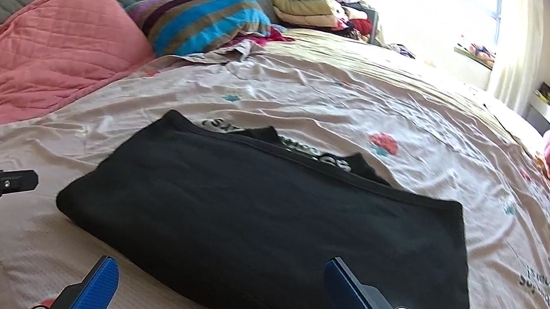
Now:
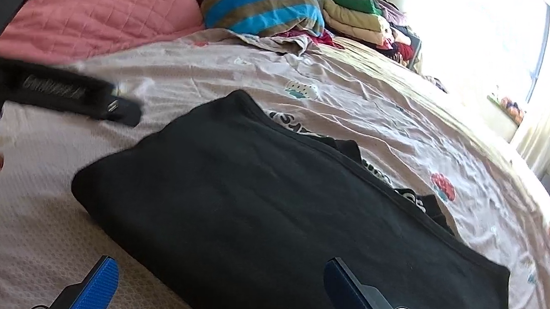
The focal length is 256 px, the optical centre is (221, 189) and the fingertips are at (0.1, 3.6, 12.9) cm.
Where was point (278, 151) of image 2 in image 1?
[200, 151]
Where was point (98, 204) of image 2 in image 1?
[83, 217]
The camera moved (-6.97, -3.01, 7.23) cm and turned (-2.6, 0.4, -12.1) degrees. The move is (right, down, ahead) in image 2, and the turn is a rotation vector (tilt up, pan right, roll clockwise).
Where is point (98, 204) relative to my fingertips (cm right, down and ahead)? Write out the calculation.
Match in image 1: (83, 217)
Lens distortion: too large to triangulate
Estimated depth ≈ 15.3 cm
Right of the camera ≈ -8.0 cm
Down from the camera ≈ 1.0 cm
From the fingertips = (right, down, depth) - fingertips = (-8.0, 1.0, 15.3) - (0.1, 3.6, 12.9) = (-8.1, -2.6, 2.4) cm
Would the fingertips close on that exact spot? no
